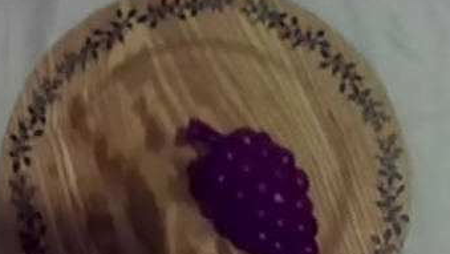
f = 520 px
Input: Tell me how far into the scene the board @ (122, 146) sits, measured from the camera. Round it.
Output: 39 cm.
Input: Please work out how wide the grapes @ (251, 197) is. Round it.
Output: 8 cm.
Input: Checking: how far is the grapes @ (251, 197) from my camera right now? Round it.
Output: 37 cm.
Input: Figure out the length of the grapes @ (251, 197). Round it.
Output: 14 cm.
